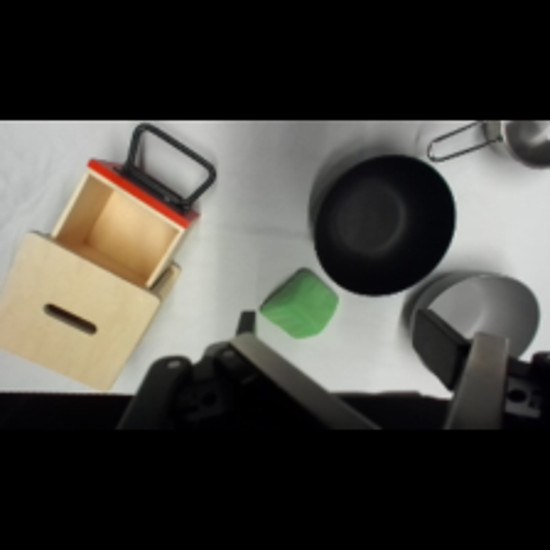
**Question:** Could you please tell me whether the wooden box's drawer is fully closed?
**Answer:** No, the drawer is pulled open.

**Question:** Camera distance of the surface at (290, 249)? Reply in plain English.
**Answer:** The surface at (290, 249) sits 17.4 inches from the camera.

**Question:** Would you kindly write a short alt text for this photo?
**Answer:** A robot gripper's view of a wooden box with an open drawer, a green block, and several dark and grey containers on a white surface.

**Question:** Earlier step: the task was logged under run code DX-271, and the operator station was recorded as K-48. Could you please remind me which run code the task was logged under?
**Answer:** DX-271

**Question:** Is the grey metal bowl @ (484, 308) farther from the camera than the surface at (126, 141)?
**Answer:** yes

**Question:** The box @ (77, 313) closer than the surface at (327, 332)?
**Answer:** yes

**Question:** Taking 44 inches as the threshold, is the surface at (197, 298) beyond it from the camera?
**Answer:** no

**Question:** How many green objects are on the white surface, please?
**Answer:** One green object

